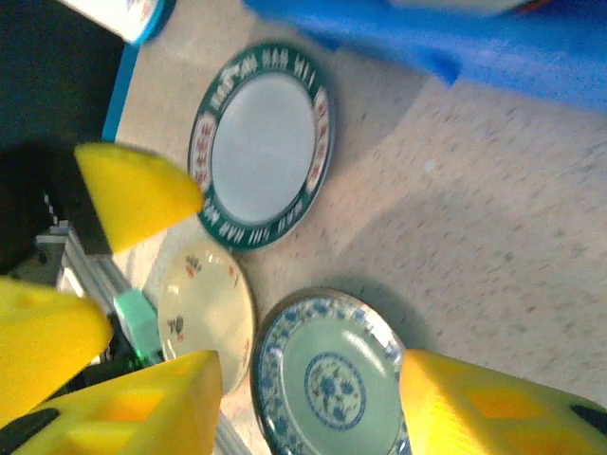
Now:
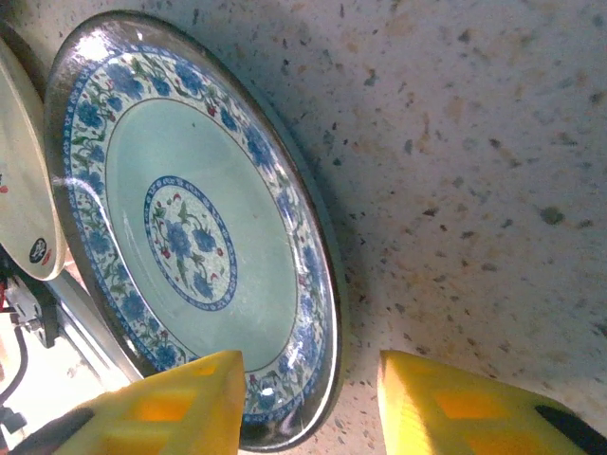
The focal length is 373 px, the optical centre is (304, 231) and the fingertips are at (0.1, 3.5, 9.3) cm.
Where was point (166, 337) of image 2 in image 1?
[301, 447]
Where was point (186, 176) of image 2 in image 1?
[343, 354]
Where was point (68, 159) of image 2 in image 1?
[268, 334]
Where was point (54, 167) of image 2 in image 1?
[261, 336]
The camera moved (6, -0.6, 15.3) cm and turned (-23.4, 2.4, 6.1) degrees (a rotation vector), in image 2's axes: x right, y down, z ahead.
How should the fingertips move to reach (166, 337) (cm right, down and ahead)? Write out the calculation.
In image 1: (301, 447)
Lens distortion: small
Without the rotation = (301, 447) rotated by (23.4, -2.4, -6.1) degrees = (299, 275)
Shift in x = 299 - 166 = 133 px
Pixels from centre = 299 - 304 = -5 px
Depth = (focal length × move right - pixels from centre × move ahead) / shift = (373 × 6 - (-5) × 15.3) / 133 = (2238 - (-76.5)) / 133 = 2314.5 / 133 = 17.4 cm
Right of the camera = (x - centre x) × depth / focal length = (166 - 304) × 17.4 / 373 = -6.4 cm
Down from the camera = (y - centre y) × depth / focal length = (337 - 231) × 17.4 / 373 = 4.9 cm
Offset = (right, down, depth) - fingertips = (-6.4, 4.9, 17.4) - (0.1, 3.5, 9.3) = (-6.5, 1.4, 8.1) cm
Between the fingers? no
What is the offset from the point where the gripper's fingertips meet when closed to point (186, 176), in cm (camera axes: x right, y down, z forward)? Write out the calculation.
In image 1: (343, 354)
Lens distortion: small
Without the rotation = (343, 354) rotated by (23.4, -2.4, -6.1) degrees = (330, 194)
Shift in x = 330 - 186 = 144 px
Pixels from centre = 330 - 304 = 26 px
Depth = (focal length × move right - pixels from centre × move ahead) / shift = (373 × 6 - 26 × 15.3) / 144 = (2238 - 397.8) / 144 = 1840.2 / 144 = 12.8 cm
Right of the camera = (x - centre x) × depth / focal length = (186 - 304) × 12.8 / 373 = -4.0 cm
Down from the camera = (y - centre y) × depth / focal length = (176 - 231) × 12.8 / 373 = -1.9 cm
Offset = (right, down, depth) - fingertips = (-4.0, -1.9, 12.8) - (0.1, 3.5, 9.3) = (-4.1, -5.4, 3.5) cm
Between the fingers? no
